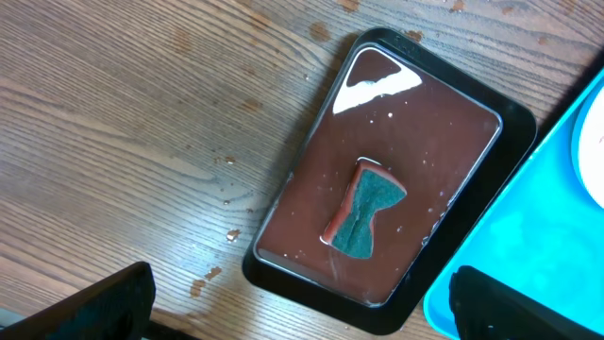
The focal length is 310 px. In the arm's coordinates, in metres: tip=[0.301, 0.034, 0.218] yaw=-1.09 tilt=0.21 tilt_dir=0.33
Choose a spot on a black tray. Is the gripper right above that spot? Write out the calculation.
Black tray: pixel (380, 320)
Going straight down, the gripper lands at: (295, 149)
Offset right in the picture ≈ 0.098 m
Offset up in the picture ≈ -0.197 m
Picture right, in the arm's axes = (cos(yaw), sin(yaw)) = (cos(-1.09), sin(-1.09)) = (0.462, -0.887)
Picture up, in the arm's axes = (-sin(yaw), cos(yaw)) = (0.887, 0.462)
Move = offset right * picture right + offset up * picture up = 0.098 * (0.462, -0.887) + (-0.197) * (0.887, 0.462) = (-0.129, -0.178) m
Goal = tip + move = (0.301, 0.034) + (-0.129, -0.178) = (0.172, -0.144) m
Distance to move = sqrt((-0.129)^2 + (-0.178)^2) = 0.220 m
Lined up (within 0.02 m)? 0.220 >= 0.02, so no
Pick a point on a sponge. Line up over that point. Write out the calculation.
Sponge: pixel (376, 192)
Going straight down, the gripper lands at: (295, 149)
Offset right in the picture ≈ 0.078 m
Offset up in the picture ≈ -0.037 m
Picture right, in the arm's axes = (cos(yaw), sin(yaw)) = (cos(-1.09), sin(-1.09)) = (0.462, -0.887)
Picture up, in the arm's axes = (-sin(yaw), cos(yaw)) = (0.887, 0.462)
Move = offset right * picture right + offset up * picture up = 0.078 * (0.462, -0.887) + (-0.037) * (0.887, 0.462) = (0.003, -0.086) m
Goal = tip + move = (0.301, 0.034) + (0.003, -0.086) = (0.304, -0.052) m
Distance to move = sqrt(0.003^2 + (-0.086)^2) = 0.086 m
Already lined up (within 0.02 m)? 0.086 >= 0.02, so no
